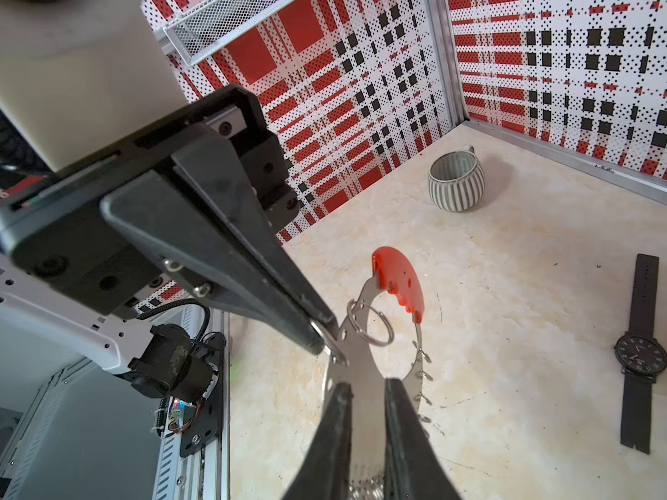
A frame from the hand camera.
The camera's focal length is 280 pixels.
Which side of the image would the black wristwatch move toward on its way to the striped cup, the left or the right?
left
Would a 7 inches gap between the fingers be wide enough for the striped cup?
yes
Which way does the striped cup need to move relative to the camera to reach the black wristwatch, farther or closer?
closer
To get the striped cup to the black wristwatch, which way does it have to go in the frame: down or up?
down
